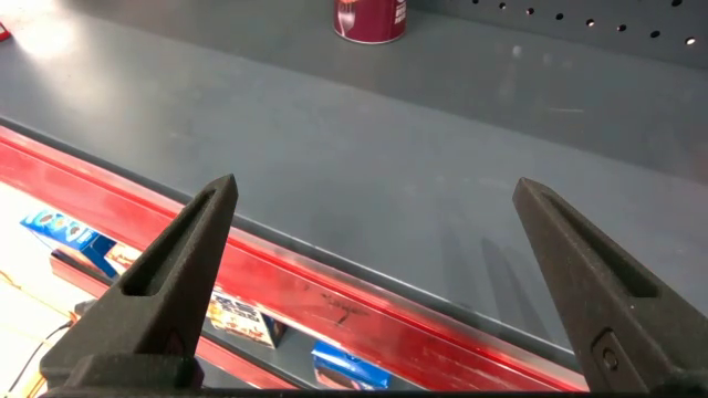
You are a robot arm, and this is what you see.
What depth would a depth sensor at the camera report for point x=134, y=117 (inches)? 10.5
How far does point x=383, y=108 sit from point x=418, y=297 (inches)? 5.8
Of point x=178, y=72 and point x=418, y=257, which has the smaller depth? point x=418, y=257
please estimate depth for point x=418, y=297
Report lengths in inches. 7.7
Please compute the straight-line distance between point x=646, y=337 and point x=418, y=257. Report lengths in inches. 5.6
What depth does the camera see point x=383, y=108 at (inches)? 10.9
